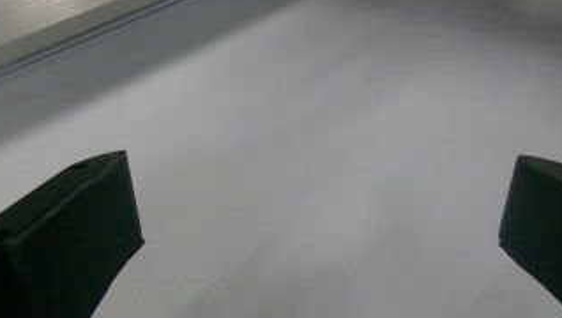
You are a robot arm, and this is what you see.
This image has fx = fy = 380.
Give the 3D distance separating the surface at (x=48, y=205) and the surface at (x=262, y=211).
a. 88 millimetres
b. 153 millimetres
a
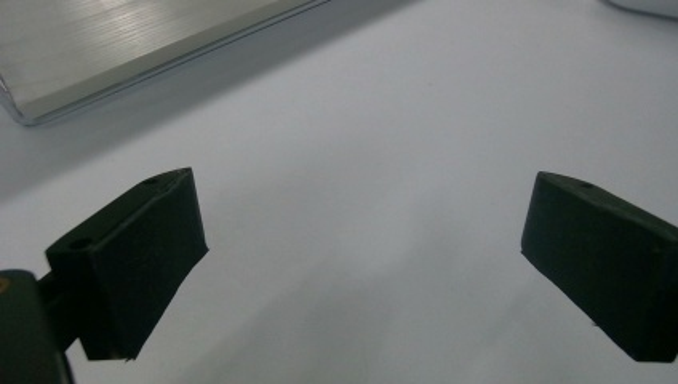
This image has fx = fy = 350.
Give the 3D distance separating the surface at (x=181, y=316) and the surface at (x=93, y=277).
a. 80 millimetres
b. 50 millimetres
a
